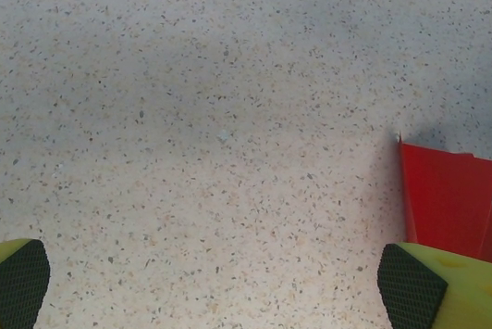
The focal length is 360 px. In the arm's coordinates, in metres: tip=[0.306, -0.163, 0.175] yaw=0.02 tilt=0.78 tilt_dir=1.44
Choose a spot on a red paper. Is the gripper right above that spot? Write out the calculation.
Red paper: pixel (448, 197)
Spot straight below the gripper: (180, 246)
Error right in the image: about 0.197 m
Error up in the image: about 0.033 m
Image right, in the arm's axes = (cos(yaw), sin(yaw)) = (cos(0.02), sin(0.02)) = (1.000, 0.020)
Image up, in the arm's axes = (-sin(yaw), cos(yaw)) = (-0.020, 1.000)
Move = error right * image right + error up * image up = 0.197 * (1.000, 0.020) + 0.033 * (-0.020, 1.000) = (0.196, 0.037) m
Goal = tip + move = (0.306, -0.163) + (0.196, 0.037) = (0.502, -0.126) m
Distance to move = sqrt(0.196^2 + 0.037^2) = 0.199 m
Lined up (within 0.02 m)? 0.199 >= 0.02, so no
